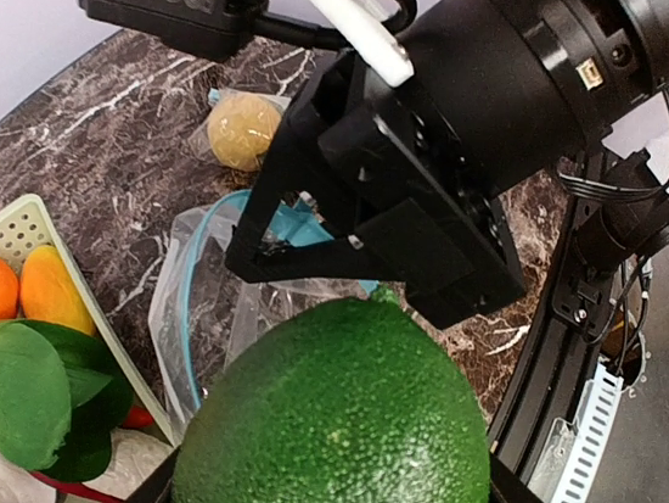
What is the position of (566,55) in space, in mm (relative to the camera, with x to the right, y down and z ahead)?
(52, -43, 76)

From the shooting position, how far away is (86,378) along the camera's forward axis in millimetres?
226

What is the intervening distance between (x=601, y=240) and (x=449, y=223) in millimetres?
373

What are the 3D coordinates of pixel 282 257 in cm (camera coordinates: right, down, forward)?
(-2.0, 0.2, 15.8)

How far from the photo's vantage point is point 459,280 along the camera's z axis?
97 millimetres

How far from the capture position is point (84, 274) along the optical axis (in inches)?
13.85

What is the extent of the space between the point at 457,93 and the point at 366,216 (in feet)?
0.119

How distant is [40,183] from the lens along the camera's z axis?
39.6 centimetres

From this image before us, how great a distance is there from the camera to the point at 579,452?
310 millimetres

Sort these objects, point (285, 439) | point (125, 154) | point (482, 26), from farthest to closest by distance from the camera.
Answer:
point (125, 154)
point (482, 26)
point (285, 439)

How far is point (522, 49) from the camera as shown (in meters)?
0.080

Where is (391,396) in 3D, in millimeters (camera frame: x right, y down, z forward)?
(9, 24, 66)

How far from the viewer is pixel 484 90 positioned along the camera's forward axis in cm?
8.7

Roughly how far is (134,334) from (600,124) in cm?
35.9

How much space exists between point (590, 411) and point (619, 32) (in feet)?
1.231

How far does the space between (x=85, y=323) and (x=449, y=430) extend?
0.996 feet

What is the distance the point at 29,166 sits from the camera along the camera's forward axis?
0.406m

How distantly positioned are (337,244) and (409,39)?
2.94 inches

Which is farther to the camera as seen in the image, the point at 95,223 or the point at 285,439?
the point at 95,223

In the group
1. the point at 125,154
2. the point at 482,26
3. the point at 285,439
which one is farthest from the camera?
the point at 125,154

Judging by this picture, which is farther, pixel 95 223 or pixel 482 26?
pixel 95 223

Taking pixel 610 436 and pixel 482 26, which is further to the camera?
pixel 610 436

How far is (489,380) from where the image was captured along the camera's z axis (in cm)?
34.2
